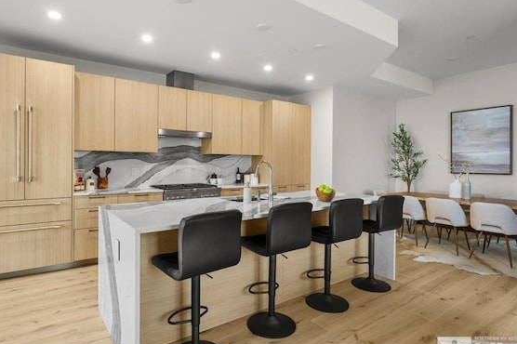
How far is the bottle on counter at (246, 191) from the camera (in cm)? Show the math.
Opposite edges: (247, 182), (247, 203)
Physical size ≈ 19.3 cm
Size in the image = 203 − 182 = 21 px
Focal length ≈ 300 px
Depth = focal length × physical size ÷ size in the image = 300 × 19.3 ÷ 21 = 275.7 cm
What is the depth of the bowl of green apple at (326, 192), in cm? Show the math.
Opposite edges: (315, 192), (335, 192)
Physical size ≈ 20.2 cm
Size in the image = 335 − 315 = 20 px
Depth = focal length × physical size ÷ size in the image = 300 × 20.2 ÷ 20 = 303.0 cm
